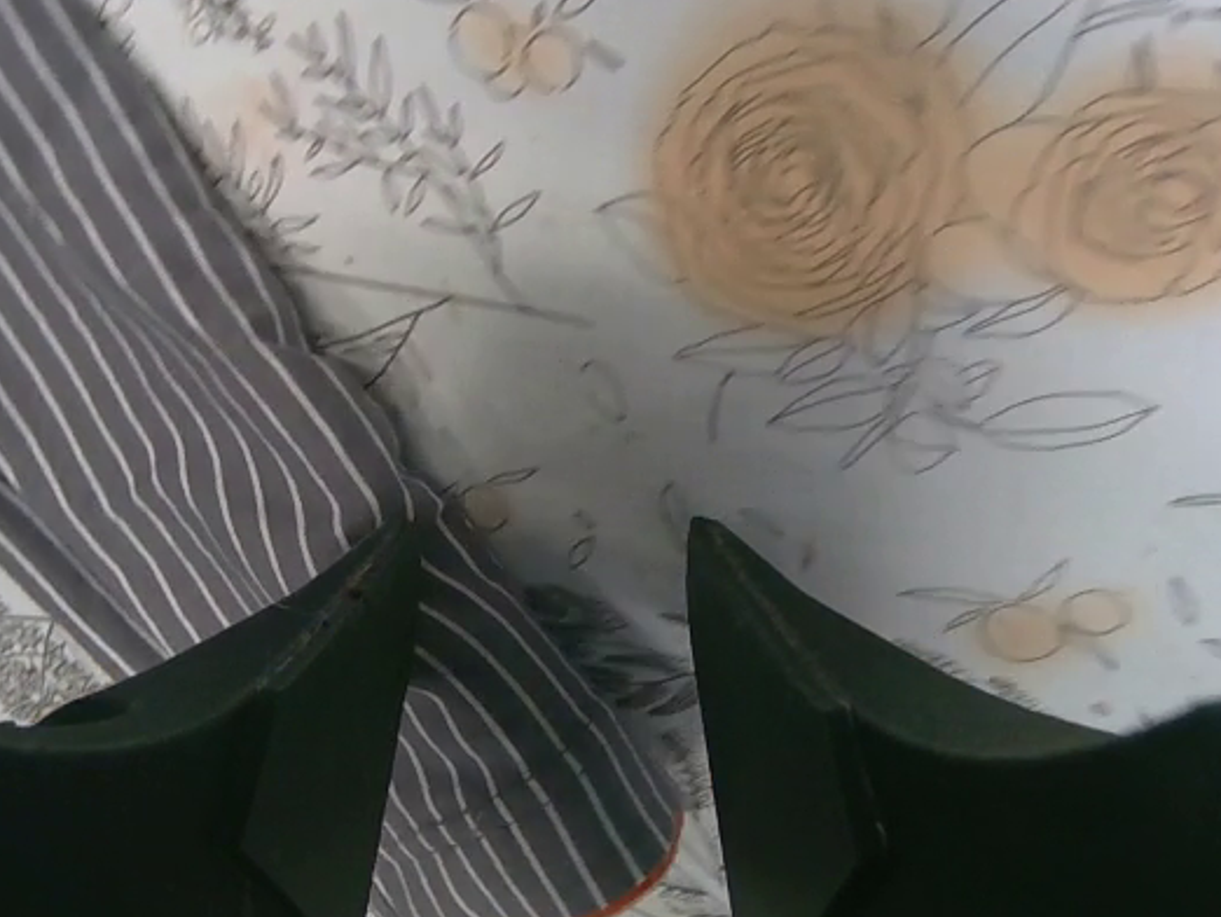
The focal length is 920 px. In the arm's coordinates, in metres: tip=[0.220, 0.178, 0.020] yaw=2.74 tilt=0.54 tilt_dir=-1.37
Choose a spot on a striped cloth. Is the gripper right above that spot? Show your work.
Striped cloth: at (47, 321)
Where the gripper would land: (570, 513)
Offset right in the image ≈ -0.099 m
Offset up in the image ≈ 0.026 m
Image right, in the arm's axes = (cos(yaw), sin(yaw)) = (cos(2.74), sin(2.74)) = (-0.920, 0.391)
Image up, in the arm's axes = (-sin(yaw), cos(yaw)) = (-0.391, -0.920)
Move = offset right × image right + offset up × image up = -0.099 × (-0.920, 0.391) + 0.026 × (-0.391, -0.920) = (0.081, -0.063) m
Target = tip + move = (0.220, 0.178) + (0.081, -0.063) = (0.301, 0.115) m
Length of the move = √(0.081² + (-0.063)²) = 0.103 m
Lined up (within 0.02 m)? 0.103 ≥ 0.02, so no
